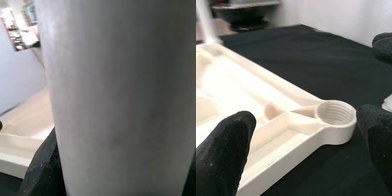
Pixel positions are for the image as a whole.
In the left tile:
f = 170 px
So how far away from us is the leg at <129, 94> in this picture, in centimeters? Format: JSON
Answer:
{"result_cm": 4.8}
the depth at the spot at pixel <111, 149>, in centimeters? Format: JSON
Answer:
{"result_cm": 5.5}
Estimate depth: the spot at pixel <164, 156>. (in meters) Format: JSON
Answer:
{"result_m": 0.056}
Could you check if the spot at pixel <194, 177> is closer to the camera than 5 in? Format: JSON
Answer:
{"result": true}
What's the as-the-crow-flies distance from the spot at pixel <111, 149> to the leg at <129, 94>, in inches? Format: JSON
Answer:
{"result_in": 0.8}
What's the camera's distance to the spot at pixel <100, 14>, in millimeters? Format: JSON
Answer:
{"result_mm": 42}
